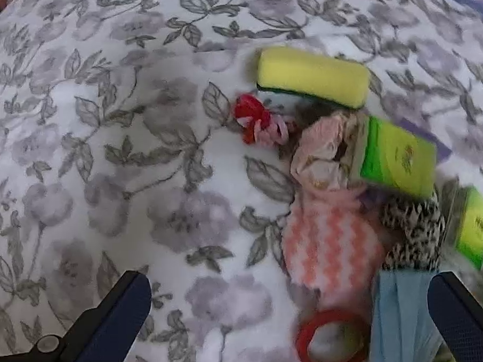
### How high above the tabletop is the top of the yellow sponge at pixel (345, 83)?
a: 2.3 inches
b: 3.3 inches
a

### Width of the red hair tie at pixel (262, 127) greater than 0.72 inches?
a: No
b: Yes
b

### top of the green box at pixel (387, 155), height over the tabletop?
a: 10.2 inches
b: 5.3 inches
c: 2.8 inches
c

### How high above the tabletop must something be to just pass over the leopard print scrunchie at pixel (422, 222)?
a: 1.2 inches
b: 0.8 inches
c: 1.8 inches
c

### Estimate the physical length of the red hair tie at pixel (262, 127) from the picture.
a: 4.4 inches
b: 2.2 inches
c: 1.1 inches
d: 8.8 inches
b

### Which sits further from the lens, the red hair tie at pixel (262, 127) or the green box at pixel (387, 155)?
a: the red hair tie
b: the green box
a

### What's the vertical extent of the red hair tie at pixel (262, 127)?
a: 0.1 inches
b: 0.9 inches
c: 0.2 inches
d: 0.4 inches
b

